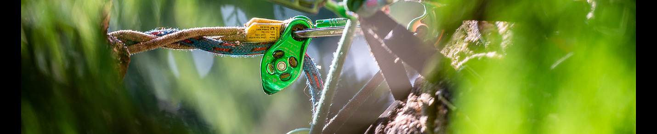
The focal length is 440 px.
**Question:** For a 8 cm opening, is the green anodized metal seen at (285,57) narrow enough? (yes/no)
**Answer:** yes

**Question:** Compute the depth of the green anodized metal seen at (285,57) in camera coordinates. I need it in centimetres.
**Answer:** 56.8 cm

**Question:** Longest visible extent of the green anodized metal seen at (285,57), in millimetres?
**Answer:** 110 mm

